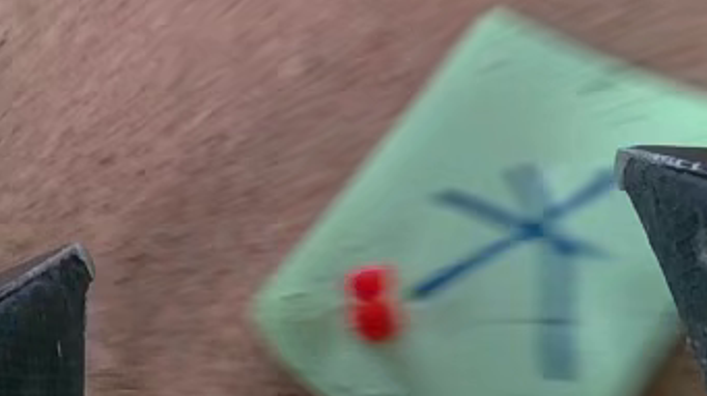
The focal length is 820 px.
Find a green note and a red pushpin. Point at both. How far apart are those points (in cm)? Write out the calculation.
Green note: pixel (527, 314), depth: about 12.6 cm
Red pushpin: pixel (370, 312), depth: about 12.9 cm
Offset across the image: about 2.4 cm
Depth offset = 12.9 - 12.6 = 0.3 cm
Distance = sqrt(offset across the image^2 + depth offset^2) = sqrt(2.4^2 + 0.3^2) = 2.4 cm
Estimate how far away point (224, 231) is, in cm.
14.3
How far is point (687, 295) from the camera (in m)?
0.089
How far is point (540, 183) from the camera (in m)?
0.136
